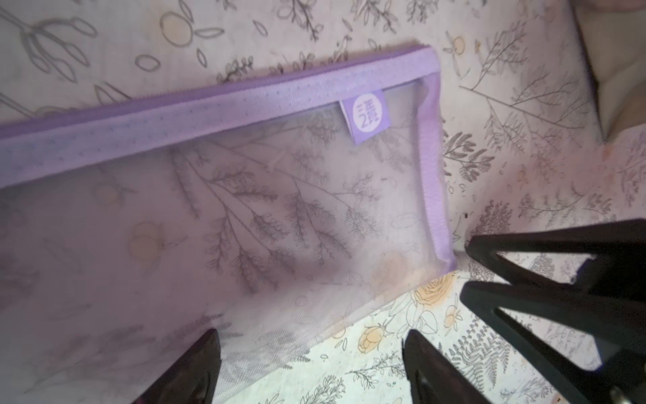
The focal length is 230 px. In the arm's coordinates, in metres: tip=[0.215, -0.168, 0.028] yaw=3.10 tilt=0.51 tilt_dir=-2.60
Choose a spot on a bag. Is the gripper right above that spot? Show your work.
Bag: pixel (261, 229)
Where the gripper would land: (300, 313)
Error right in the picture ≈ -0.018 m
Error up in the picture ≈ 0.042 m
Picture right, in the arm's axes = (cos(yaw), sin(yaw)) = (cos(3.10), sin(3.10)) = (-0.999, 0.042)
Picture up, in the arm's axes = (-sin(yaw), cos(yaw)) = (-0.042, -0.999)
Move = error right * picture right + error up * picture up = -0.018 * (-0.999, 0.042) + 0.042 * (-0.042, -0.999) = (0.016, -0.043) m
Target = tip + move = (0.215, -0.168) + (0.016, -0.043) = (0.231, -0.211) m
Distance to move = sqrt(0.016^2 + (-0.043)^2) = 0.046 m
Lined up (within 0.02 m)? 0.046 >= 0.02, so no
